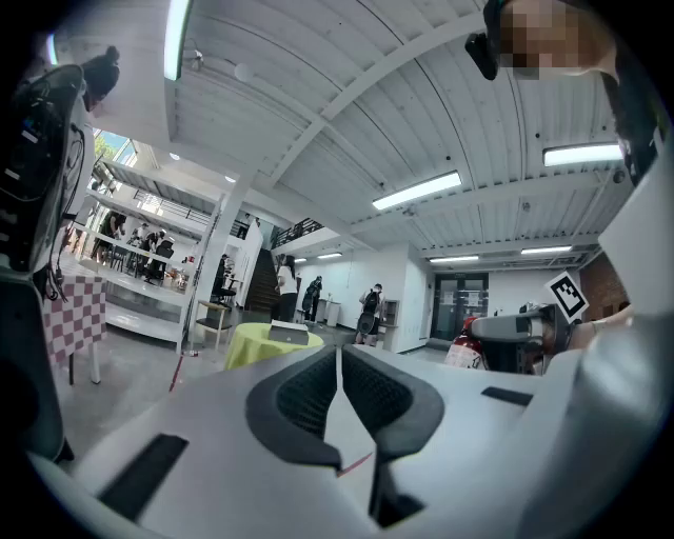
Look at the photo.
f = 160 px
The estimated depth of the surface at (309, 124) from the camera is 4.8 feet.
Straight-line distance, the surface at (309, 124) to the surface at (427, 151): 4.7 feet.
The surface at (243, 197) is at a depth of 7.4 feet.
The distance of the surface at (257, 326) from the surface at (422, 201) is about 9.5 feet.
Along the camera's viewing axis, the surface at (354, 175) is 7.2 feet out.
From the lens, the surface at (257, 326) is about 3.5 feet away.
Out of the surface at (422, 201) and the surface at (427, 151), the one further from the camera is the surface at (422, 201).
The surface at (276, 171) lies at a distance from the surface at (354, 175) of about 4.0 feet.
